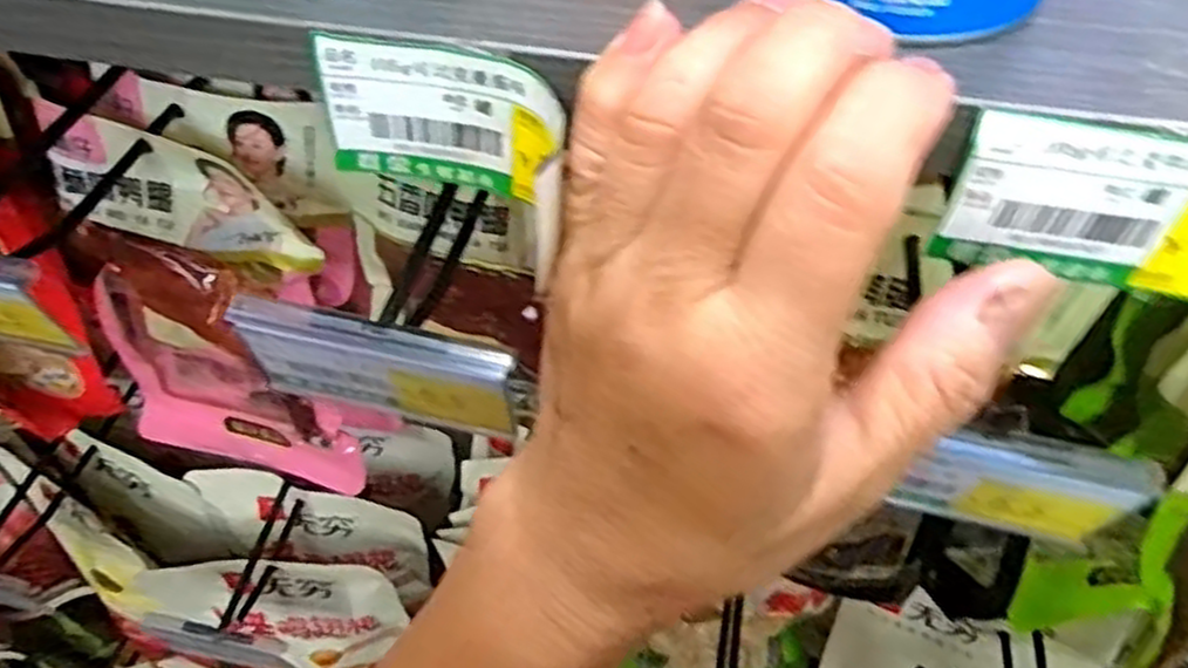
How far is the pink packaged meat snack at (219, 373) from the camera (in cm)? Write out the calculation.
Endpoints: (77, 231), (364, 488)
Physical size ~ 21.7 cm
Apparent size = sqrt((364 - 77)**2 + (488 - 231)**2) = 385 px
Focal length ~ 870 px
Distance from the camera = focal length * physical size / apparent size = 870 * 21.7 / 385 = 49.0 cm
